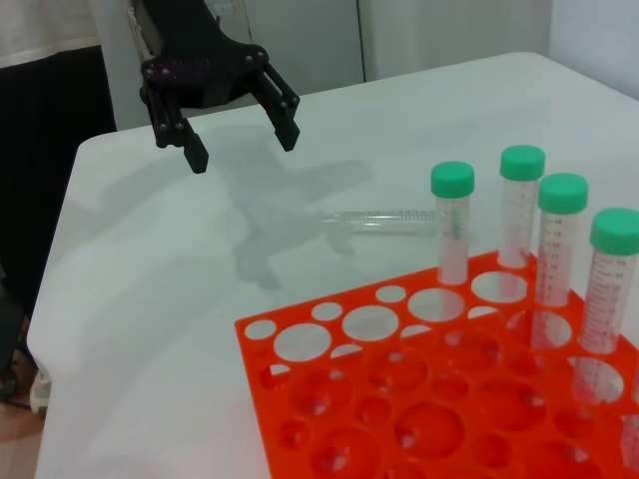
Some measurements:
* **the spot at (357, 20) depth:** 172.7 centimeters.
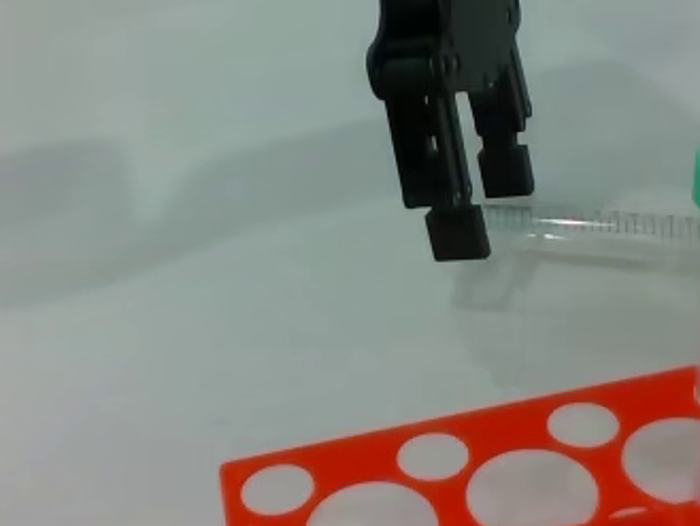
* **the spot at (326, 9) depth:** 67.3 centimeters.
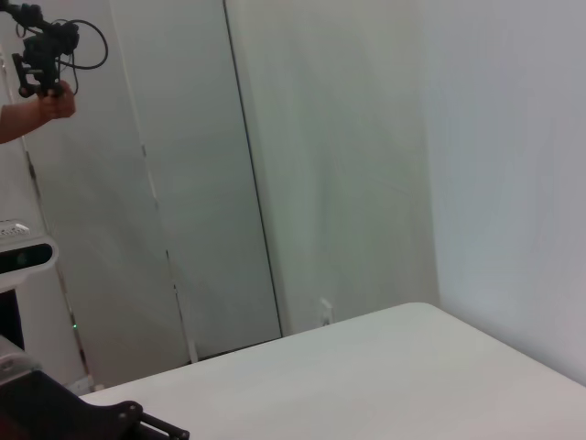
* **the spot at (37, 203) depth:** 161.4 centimeters.
